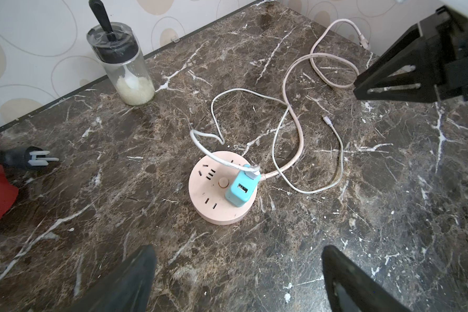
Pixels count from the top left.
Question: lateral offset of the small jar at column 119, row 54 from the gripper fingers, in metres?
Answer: Left 0.175 m

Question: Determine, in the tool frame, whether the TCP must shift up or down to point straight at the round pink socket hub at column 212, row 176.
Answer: Down

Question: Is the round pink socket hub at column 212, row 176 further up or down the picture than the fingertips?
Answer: Up

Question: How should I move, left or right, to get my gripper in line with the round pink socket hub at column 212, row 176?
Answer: Left

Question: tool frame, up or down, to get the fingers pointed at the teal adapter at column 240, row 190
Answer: Down

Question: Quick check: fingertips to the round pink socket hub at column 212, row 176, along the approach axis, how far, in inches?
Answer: 6.2 in

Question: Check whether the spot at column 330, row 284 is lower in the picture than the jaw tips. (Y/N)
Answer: Y

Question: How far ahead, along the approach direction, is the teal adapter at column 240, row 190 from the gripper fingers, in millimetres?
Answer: 102 mm

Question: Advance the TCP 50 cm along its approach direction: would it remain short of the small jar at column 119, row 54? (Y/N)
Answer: N

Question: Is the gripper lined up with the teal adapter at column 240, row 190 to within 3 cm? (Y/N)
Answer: N

